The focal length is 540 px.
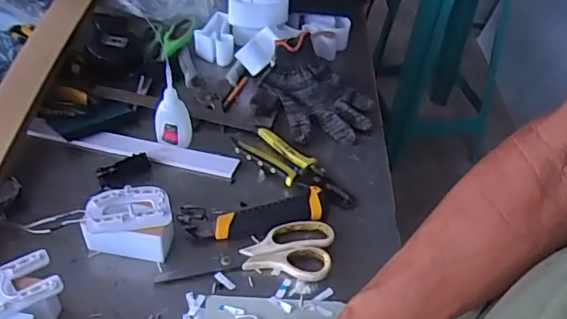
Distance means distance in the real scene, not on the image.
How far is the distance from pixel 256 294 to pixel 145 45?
1.476ft

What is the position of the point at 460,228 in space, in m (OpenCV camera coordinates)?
(0.119, 0.046, 0.360)

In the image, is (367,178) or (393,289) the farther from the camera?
(367,178)

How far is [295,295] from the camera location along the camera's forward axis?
54.4cm

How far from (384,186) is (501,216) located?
0.317 m

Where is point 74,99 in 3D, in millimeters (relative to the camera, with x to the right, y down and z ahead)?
(-273, -78, 722)

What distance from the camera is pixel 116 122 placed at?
2.371 feet

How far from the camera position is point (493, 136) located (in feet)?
6.264

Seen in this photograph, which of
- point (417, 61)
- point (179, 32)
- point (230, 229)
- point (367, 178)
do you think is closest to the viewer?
point (230, 229)

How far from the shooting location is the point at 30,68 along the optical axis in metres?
0.775

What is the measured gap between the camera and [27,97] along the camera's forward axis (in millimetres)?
727

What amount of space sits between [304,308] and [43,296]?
23.7 centimetres

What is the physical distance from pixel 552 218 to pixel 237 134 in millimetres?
445

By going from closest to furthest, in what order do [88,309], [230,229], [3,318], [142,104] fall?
[3,318] → [88,309] → [230,229] → [142,104]

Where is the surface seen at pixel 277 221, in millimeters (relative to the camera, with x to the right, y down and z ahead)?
(-7, 69, 606)

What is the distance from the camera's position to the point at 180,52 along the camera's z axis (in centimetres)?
83.3

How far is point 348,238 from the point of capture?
23.76 inches

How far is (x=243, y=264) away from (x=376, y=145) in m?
0.269

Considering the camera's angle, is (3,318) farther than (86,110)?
No

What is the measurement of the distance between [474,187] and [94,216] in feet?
1.207

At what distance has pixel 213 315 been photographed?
519mm

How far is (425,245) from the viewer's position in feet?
1.182

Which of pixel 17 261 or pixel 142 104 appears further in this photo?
pixel 142 104
